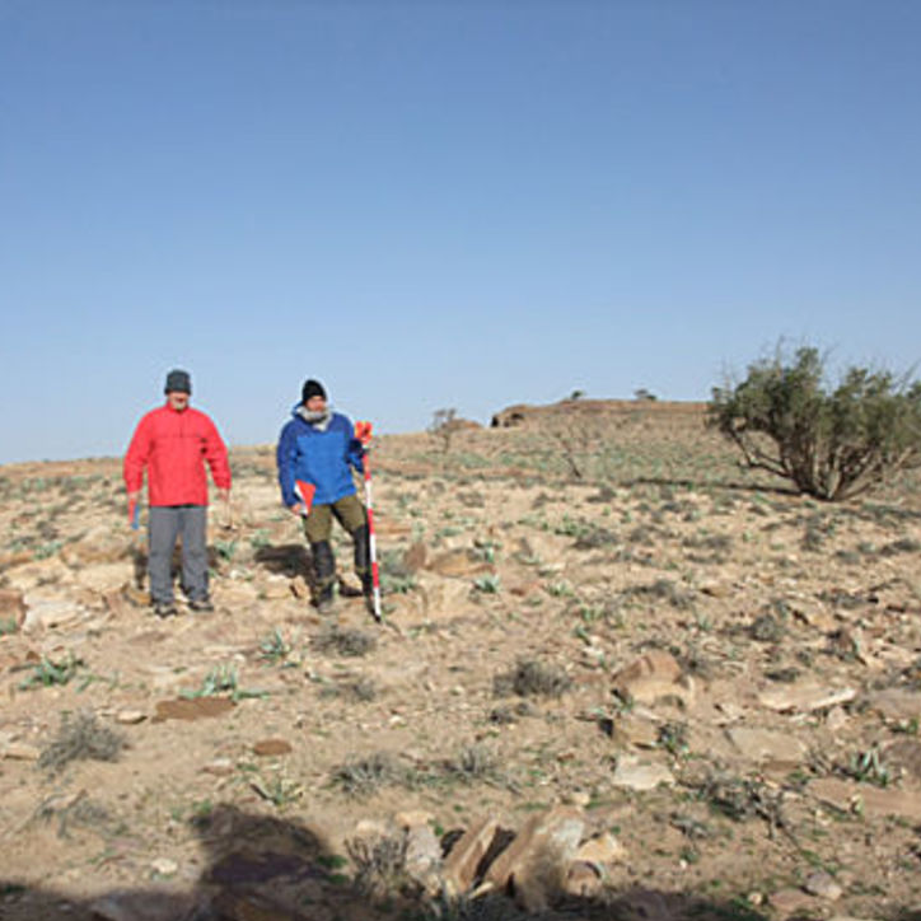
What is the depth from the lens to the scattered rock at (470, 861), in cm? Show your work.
Edges: (482, 820), (449, 895)
Actual size across the line of sight ≈ 36.0 cm
Size in pixels = sqrt((482 - 449)^2 + (895 - 820)^2) = 82 px
Focal length ≈ 760 px
Depth = focal length * actual size / size in pixels = 760 * 36.0 / 82 = 333.7 cm
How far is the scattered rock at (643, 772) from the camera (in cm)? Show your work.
Edges: (612, 770), (674, 784)
Actual size across the line of sight ≈ 36.7 cm
Size in pixels = sqrt((674 - 612)^2 + (784 - 770)^2) = 64 px
Depth = focal length * actual size / size in pixels = 760 * 36.7 / 64 = 435.8 cm
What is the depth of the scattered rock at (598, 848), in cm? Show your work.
Edges: (576, 852), (627, 852)
Actual size across the line of sight ≈ 23.6 cm
Size in pixels = 627 - 576 = 51 px
Depth = focal length * actual size / size in pixels = 760 * 23.6 / 51 = 351.7 cm
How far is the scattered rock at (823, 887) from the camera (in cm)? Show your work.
Edges: (807, 876), (841, 897)
Actual size across the line of sight ≈ 17.3 cm
Size in pixels = sqrt((841 - 807)^2 + (897 - 876)^2) = 40 px
Depth = focal length * actual size / size in pixels = 760 * 17.3 / 40 = 328.7 cm
